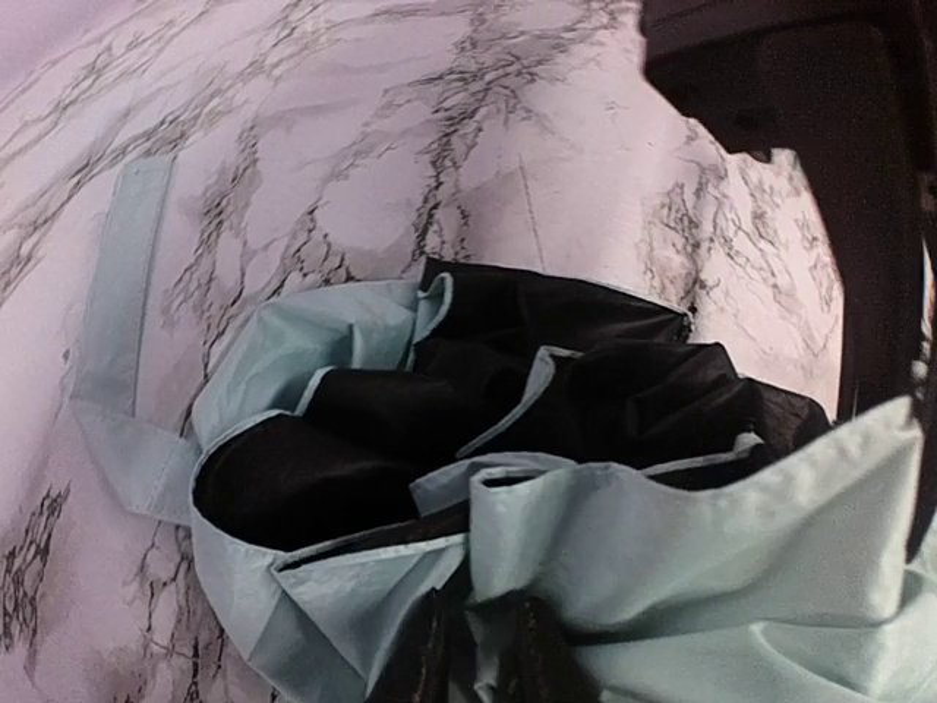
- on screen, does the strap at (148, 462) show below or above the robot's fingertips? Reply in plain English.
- In the picture, the strap at (148, 462) is above the robot's fingertips.
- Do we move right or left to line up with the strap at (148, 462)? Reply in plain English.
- Going by the photo, left.
